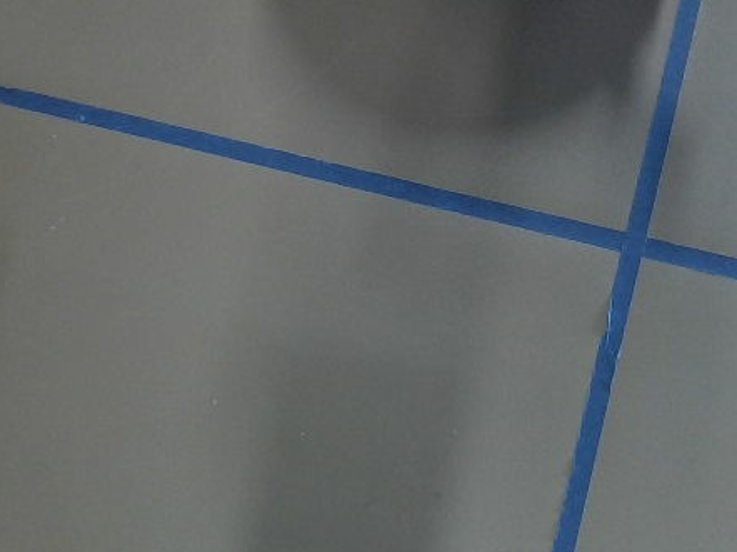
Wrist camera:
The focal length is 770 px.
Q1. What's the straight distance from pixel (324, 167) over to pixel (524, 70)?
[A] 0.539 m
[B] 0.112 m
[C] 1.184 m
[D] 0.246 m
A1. B

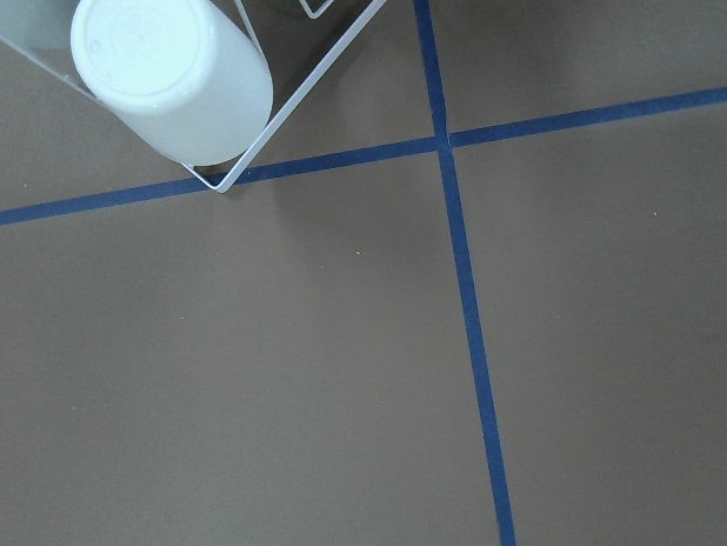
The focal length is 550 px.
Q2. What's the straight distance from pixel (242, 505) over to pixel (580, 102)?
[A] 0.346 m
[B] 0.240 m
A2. A

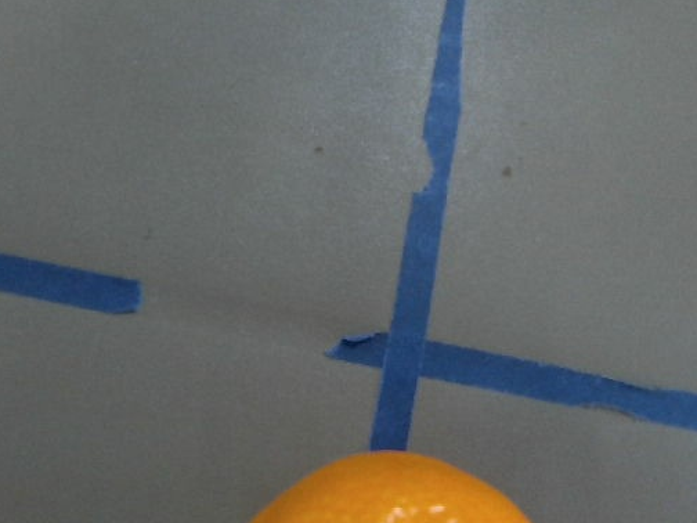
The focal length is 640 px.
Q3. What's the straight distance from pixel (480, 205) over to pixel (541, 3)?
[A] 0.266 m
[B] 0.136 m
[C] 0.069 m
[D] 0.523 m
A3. C

